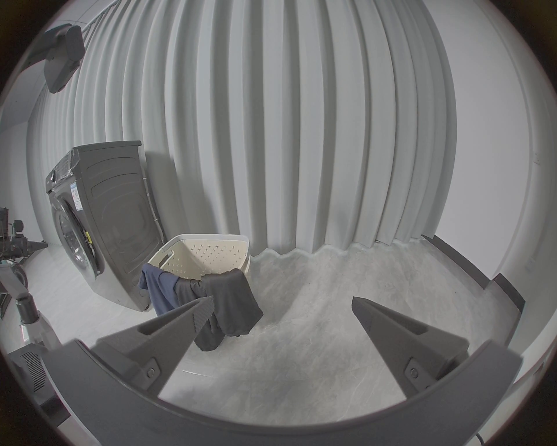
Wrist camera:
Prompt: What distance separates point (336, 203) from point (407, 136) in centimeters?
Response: Somewhere around 68.8cm.

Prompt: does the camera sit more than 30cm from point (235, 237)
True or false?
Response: True.

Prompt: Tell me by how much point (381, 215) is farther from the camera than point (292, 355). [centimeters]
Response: The gap is 45.7cm.

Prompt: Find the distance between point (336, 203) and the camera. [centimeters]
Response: 95.9cm, roughly.

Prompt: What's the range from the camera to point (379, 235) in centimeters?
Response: Depth: 108.3cm.

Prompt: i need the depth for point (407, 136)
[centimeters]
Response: Around 72.4cm.

